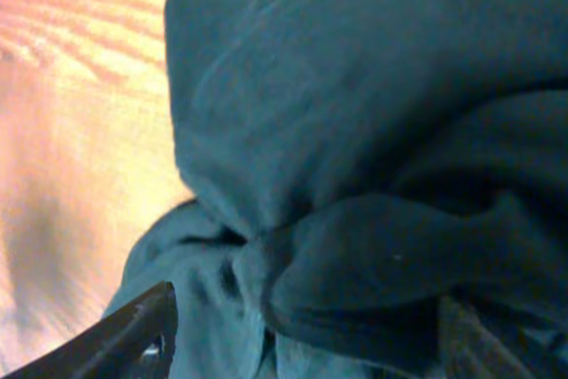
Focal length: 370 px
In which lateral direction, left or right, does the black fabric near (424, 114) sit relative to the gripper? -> right
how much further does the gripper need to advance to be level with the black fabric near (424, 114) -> 41 mm
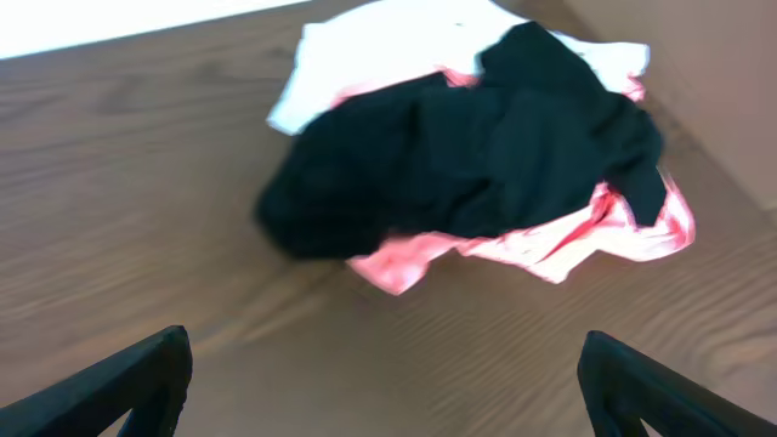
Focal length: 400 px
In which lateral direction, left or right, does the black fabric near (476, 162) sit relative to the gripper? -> right
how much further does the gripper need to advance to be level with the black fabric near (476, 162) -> 178 mm
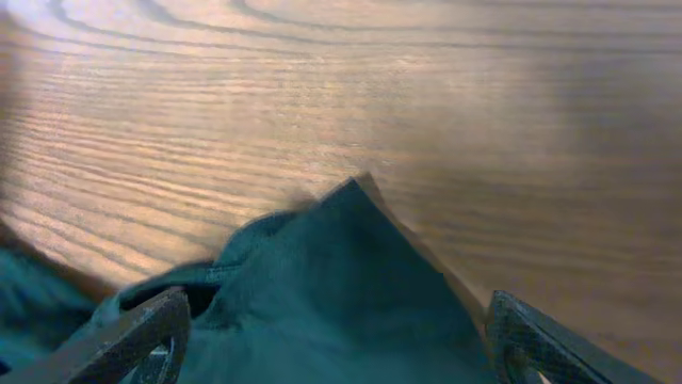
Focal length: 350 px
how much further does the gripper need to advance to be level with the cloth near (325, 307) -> 61 mm
